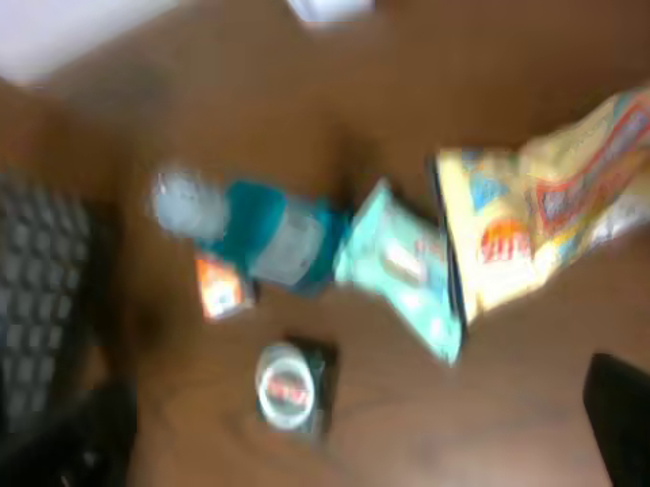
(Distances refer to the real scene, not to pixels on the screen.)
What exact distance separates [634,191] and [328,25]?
0.36 metres

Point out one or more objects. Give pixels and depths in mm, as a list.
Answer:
- bottle (259, 232): 307 mm

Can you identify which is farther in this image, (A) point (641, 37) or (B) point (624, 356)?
(A) point (641, 37)

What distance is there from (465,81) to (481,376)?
0.24 meters

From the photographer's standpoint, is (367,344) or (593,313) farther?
(367,344)

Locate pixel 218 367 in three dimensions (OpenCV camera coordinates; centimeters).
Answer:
(-10.4, 12.2, 44.0)

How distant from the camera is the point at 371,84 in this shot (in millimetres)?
421

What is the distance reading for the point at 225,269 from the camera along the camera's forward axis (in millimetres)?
425

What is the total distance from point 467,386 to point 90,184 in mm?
587

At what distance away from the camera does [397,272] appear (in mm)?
327

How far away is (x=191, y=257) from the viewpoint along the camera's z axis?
1.635 ft

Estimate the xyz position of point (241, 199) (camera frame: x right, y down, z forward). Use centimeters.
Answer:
(-5.5, -2.9, 29.5)

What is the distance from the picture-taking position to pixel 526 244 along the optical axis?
25.1 centimetres

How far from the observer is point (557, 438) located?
0.27 meters

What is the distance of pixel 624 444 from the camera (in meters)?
0.08

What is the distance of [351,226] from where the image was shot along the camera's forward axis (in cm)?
39.2

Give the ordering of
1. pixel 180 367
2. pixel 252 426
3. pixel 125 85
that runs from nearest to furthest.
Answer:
pixel 252 426
pixel 180 367
pixel 125 85

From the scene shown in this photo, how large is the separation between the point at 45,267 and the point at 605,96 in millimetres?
571
